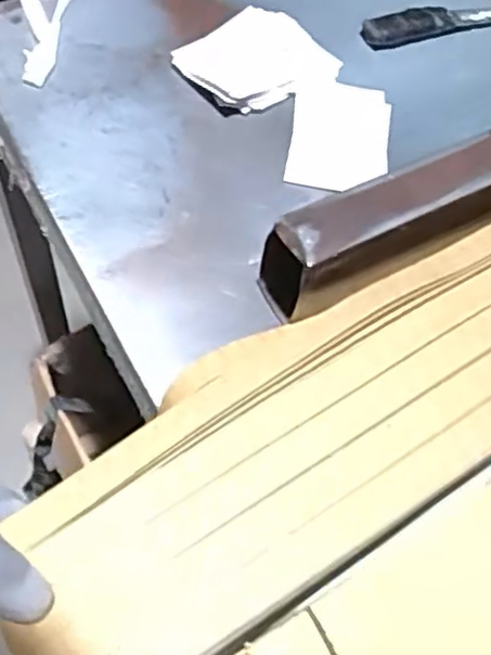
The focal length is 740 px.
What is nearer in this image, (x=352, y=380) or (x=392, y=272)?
(x=352, y=380)

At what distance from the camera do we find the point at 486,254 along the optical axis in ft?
1.544

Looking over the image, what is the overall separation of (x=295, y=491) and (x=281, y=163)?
283 mm

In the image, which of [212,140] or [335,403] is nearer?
[335,403]

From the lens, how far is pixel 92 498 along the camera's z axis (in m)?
0.380

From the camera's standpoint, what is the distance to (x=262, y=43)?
0.619 m

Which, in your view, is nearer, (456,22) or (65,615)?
(65,615)

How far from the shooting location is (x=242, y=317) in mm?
502

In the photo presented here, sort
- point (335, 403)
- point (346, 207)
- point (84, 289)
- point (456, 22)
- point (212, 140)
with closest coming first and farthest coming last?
point (335, 403) → point (346, 207) → point (84, 289) → point (212, 140) → point (456, 22)

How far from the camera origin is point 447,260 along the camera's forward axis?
46.4 cm

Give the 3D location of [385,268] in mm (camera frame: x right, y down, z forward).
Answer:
(87, -38, 463)

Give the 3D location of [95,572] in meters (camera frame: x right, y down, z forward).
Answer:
(-0.071, 0.113, 0.365)

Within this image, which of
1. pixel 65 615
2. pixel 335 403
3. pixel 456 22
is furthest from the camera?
pixel 456 22

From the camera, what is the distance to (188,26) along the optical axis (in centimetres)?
63.6

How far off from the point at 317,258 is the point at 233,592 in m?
0.186

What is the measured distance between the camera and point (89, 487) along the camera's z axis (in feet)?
1.252

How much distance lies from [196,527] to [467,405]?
16.1 cm

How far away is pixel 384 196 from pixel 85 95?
275 mm

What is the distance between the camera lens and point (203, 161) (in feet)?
1.866

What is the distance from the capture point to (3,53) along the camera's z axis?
59.7 centimetres

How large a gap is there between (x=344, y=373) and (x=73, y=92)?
341mm

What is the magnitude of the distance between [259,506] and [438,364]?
0.132 m

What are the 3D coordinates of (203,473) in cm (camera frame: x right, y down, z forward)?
(-2.2, 7.2, 38.8)
